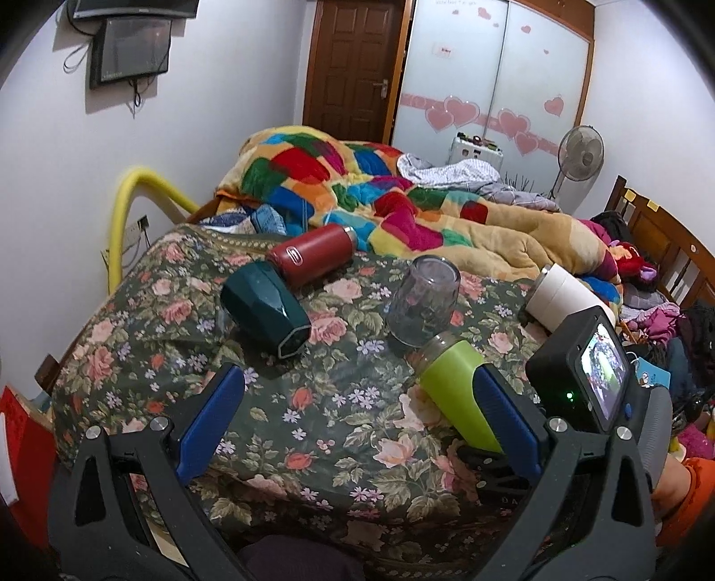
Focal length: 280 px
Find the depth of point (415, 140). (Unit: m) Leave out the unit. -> 1.906
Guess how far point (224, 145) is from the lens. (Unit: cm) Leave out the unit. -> 149.9
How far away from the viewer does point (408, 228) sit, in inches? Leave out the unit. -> 24.6
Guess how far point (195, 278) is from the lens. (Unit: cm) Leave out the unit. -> 39.9
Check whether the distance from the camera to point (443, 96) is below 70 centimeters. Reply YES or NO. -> NO
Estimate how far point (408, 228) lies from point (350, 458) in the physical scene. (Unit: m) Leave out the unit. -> 0.523
